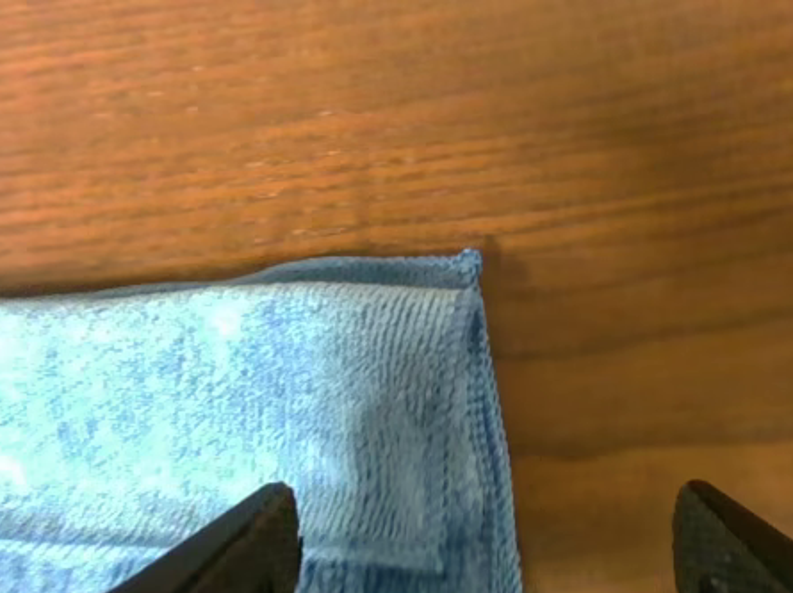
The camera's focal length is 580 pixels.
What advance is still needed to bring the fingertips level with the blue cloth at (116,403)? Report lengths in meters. 0.038
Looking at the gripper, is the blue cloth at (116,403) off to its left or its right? left
